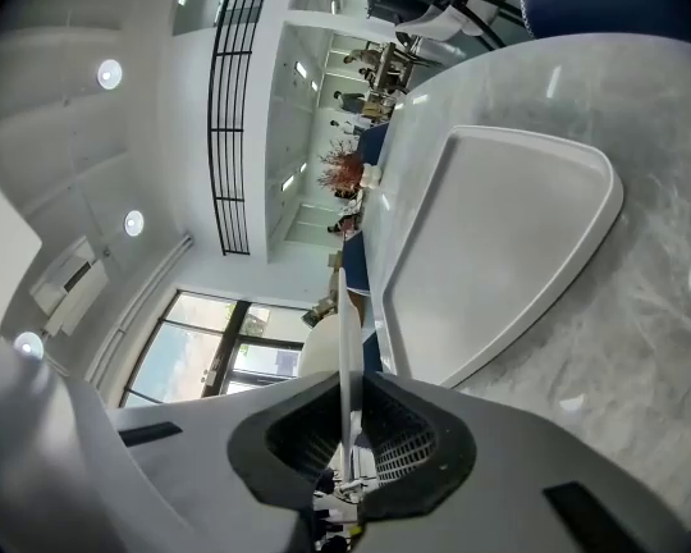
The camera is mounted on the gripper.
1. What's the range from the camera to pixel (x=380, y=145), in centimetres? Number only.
88.1
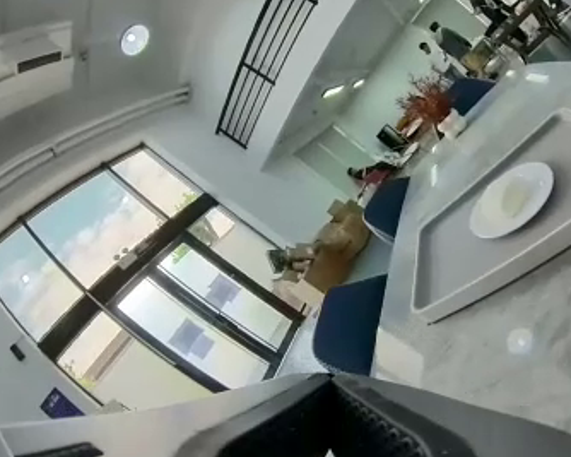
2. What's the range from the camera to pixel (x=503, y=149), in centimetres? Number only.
43.5
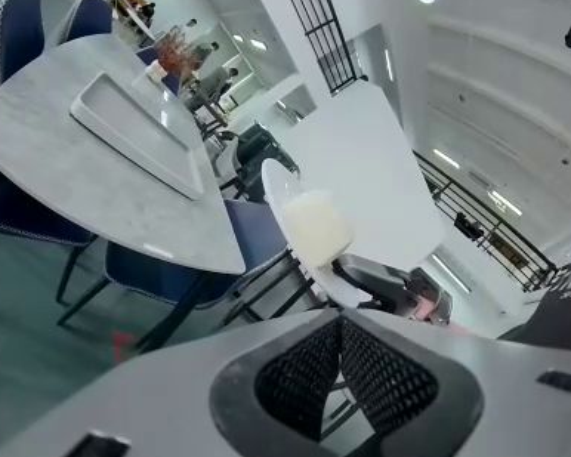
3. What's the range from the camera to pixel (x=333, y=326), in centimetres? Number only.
10.1
